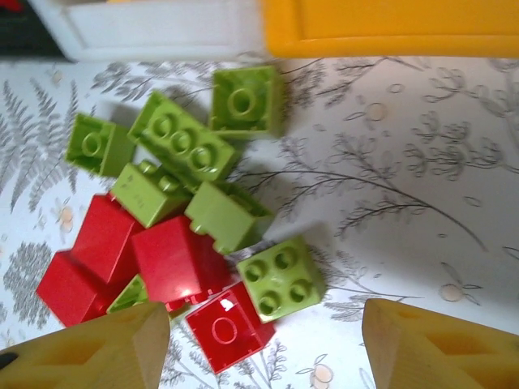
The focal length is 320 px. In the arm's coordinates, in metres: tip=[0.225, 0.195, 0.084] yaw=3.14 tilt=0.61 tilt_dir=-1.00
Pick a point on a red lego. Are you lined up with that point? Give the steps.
Red lego: at (181, 267)
Going straight down, the gripper lands at: (306, 279)
Offset right in the picture ≈ -0.058 m
Offset up in the picture ≈ 0.005 m
Picture right, in the arm's axes = (cos(yaw), sin(yaw)) = (cos(3.14), sin(3.14)) = (-1.000, 0.002)
Picture up, in the arm's axes = (-sin(yaw), cos(yaw)) = (-0.002, -1.000)
Move = offset right · picture right + offset up · picture up = -0.058 · (-1.000, 0.002) + 0.005 · (-0.002, -1.000) = (0.058, -0.005) m
Target = tip + move = (0.225, 0.195) + (0.058, -0.005) = (0.283, 0.190) m
Length of the move = √(0.058² + (-0.005)²) = 0.058 m
Lined up (within 0.02 m)? 0.058 ≥ 0.02, so no
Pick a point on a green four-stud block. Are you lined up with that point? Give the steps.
Green four-stud block: at (281, 277)
Going straight down, the gripper lands at: (306, 279)
Offset right in the picture ≈ -0.012 m
Offset up in the picture ≈ 0.001 m
Picture right, in the arm's axes = (cos(yaw), sin(yaw)) = (cos(3.14), sin(3.14)) = (-1.000, 0.002)
Picture up, in the arm's axes = (-sin(yaw), cos(yaw)) = (-0.002, -1.000)
Move = offset right · picture right + offset up · picture up = -0.012 · (-1.000, 0.002) + 0.001 · (-0.002, -1.000) = (0.012, -0.001) m
Target = tip + move = (0.225, 0.195) + (0.012, -0.001) = (0.237, 0.194) m
Length of the move = √(0.012² + (-0.001)²) = 0.012 m
Lined up (within 0.02 m)? 0.012 < 0.02, so yes
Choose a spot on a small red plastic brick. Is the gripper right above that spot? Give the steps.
Small red plastic brick: at (229, 331)
Going straight down, the gripper lands at: (306, 279)
Offset right in the picture ≈ -0.039 m
Offset up in the picture ≈ -0.027 m
Picture right, in the arm's axes = (cos(yaw), sin(yaw)) = (cos(3.14), sin(3.14)) = (-1.000, 0.002)
Picture up, in the arm's axes = (-sin(yaw), cos(yaw)) = (-0.002, -1.000)
Move = offset right · picture right + offset up · picture up = -0.039 · (-1.000, 0.002) + (-0.027) · (-0.002, -1.000) = (0.039, 0.027) m
Target = tip + move = (0.225, 0.195) + (0.039, 0.027) = (0.264, 0.222) m
Length of the move = √(0.039² + 0.027²) = 0.047 m
Lined up (within 0.02 m)? 0.047 ≥ 0.02, so no
